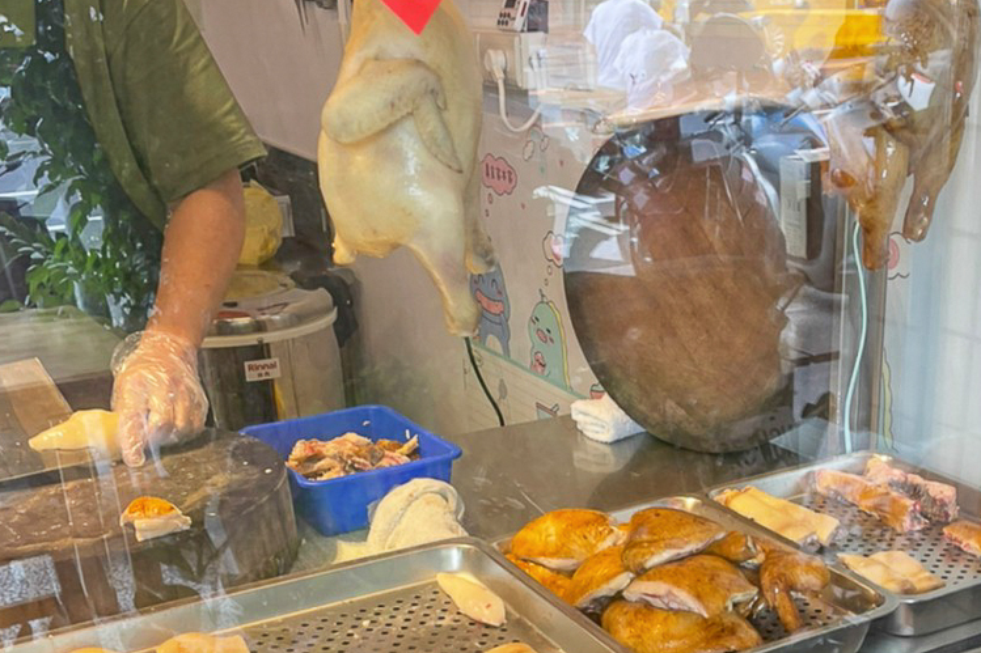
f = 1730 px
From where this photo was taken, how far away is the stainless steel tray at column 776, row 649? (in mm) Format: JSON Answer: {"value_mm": 1991}
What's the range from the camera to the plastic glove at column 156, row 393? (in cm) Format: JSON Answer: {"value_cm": 179.7}
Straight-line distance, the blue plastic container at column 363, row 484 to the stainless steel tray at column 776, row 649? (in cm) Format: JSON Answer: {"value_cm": 51.6}
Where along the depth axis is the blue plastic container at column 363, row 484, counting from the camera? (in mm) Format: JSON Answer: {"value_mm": 2036}
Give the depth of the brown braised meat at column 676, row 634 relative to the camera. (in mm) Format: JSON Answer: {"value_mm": 1991}
